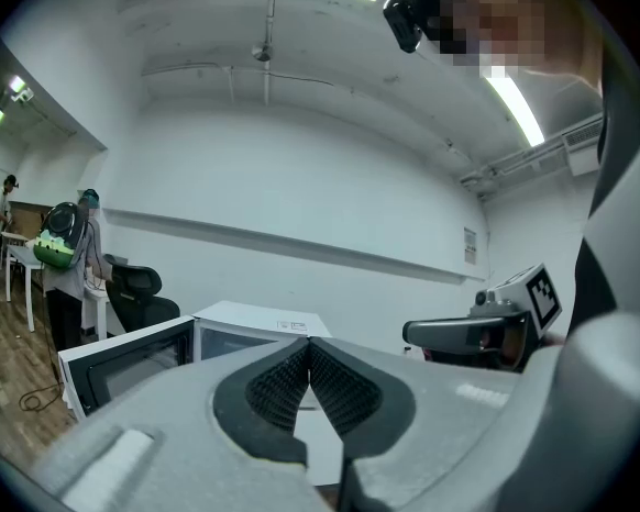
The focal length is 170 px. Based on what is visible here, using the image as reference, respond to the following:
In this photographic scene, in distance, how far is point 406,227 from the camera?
6.048ft

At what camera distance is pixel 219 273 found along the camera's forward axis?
141.7 centimetres

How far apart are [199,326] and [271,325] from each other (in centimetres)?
22.1

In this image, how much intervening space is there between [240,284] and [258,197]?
32.89 inches

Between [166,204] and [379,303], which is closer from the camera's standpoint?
[166,204]

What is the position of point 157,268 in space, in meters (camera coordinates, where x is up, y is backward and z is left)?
(-0.127, -1.249, 1.620)

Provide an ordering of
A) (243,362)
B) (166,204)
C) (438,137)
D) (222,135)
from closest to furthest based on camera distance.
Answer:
(243,362) → (166,204) → (222,135) → (438,137)

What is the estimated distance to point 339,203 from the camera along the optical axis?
5.357 feet

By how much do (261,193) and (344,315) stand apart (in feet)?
4.866

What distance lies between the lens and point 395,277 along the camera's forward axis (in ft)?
6.222

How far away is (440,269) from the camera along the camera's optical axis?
6.514 ft

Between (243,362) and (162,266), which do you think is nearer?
(243,362)

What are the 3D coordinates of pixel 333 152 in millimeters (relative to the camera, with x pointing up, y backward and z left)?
(1158, -1678, -161)

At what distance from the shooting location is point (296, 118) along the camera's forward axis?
5.257 ft

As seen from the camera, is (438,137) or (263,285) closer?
(263,285)

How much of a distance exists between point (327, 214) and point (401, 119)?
1622 millimetres

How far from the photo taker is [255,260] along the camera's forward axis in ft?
4.964

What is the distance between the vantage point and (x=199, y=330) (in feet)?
1.336

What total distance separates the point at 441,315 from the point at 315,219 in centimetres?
227.8

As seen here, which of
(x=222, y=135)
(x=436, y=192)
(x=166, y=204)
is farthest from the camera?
(x=436, y=192)

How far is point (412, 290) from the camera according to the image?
1956 millimetres

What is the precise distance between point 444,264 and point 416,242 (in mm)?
627

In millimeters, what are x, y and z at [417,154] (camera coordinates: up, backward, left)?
(1510, -2069, -1460)
